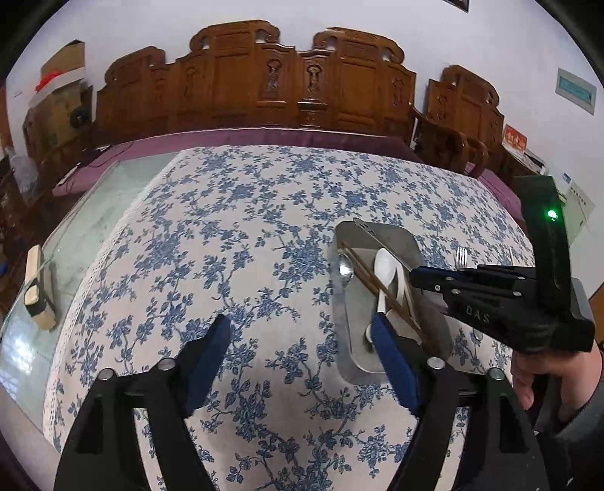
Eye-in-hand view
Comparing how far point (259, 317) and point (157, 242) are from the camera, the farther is point (157, 242).
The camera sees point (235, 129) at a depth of 106.5 cm.
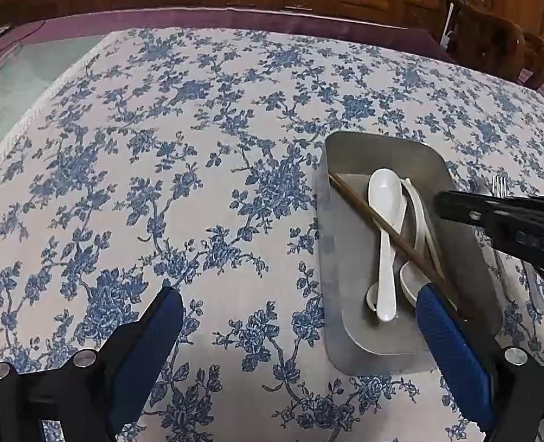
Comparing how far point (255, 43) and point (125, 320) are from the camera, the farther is point (255, 43).
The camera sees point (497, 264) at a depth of 28.1 cm.
